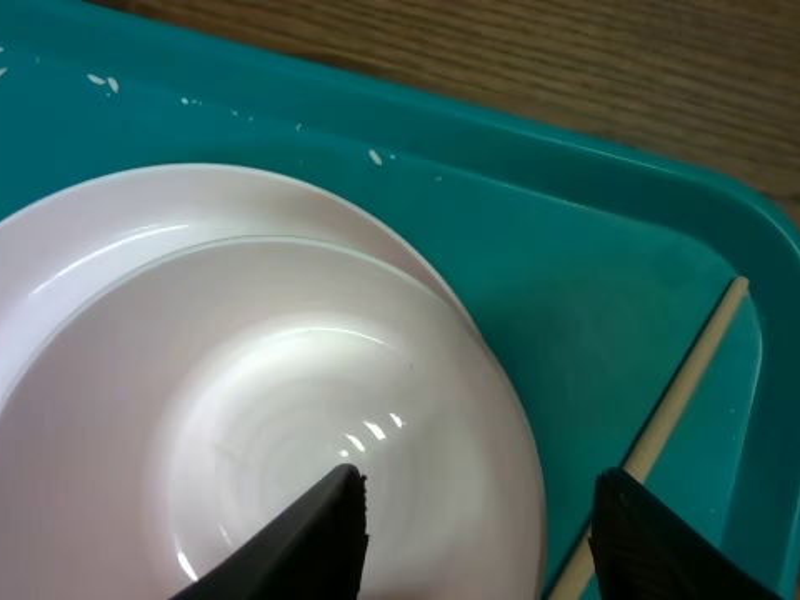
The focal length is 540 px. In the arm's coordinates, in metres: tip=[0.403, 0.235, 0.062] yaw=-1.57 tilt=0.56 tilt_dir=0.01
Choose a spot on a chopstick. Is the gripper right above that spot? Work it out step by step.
Chopstick: at (575, 575)
Where the gripper would land: (478, 454)
Gap right in the image ≈ 0.027 m
Gap up in the image ≈ -0.035 m
Image right, in the arm's axes = (cos(yaw), sin(yaw)) = (cos(-1.57), sin(-1.57)) = (0.001, -1.000)
Image up, in the arm's axes = (-sin(yaw), cos(yaw)) = (1.000, 0.001)
Move = gap right × image right + gap up × image up = 0.027 × (0.001, -1.000) + (-0.035) × (1.000, 0.001) = (-0.035, -0.027) m
Goal = tip + move = (0.403, 0.235) + (-0.035, -0.027) = (0.368, 0.208) m
Length of the move = √((-0.035)² + (-0.027)²) = 0.044 m
Lined up (within 0.02 m)? 0.044 ≥ 0.02, so no
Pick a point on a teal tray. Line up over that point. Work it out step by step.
Teal tray: at (587, 239)
Where the gripper would land: (478, 454)
Gap right in the image ≈ 0.033 m
Gap up in the image ≈ 0.063 m
Image right, in the arm's axes = (cos(yaw), sin(yaw)) = (cos(-1.57), sin(-1.57)) = (0.001, -1.000)
Image up, in the arm's axes = (-sin(yaw), cos(yaw)) = (1.000, 0.001)
Move = gap right × image right + gap up × image up = 0.033 × (0.001, -1.000) + 0.063 × (1.000, 0.001) = (0.063, -0.033) m
Goal = tip + move = (0.403, 0.235) + (0.063, -0.033) = (0.466, 0.202) m
Length of the move = √(0.063² + (-0.033)²) = 0.071 m
Lined up to begin with (within 0.02 m)? 0.071 ≥ 0.02, so no
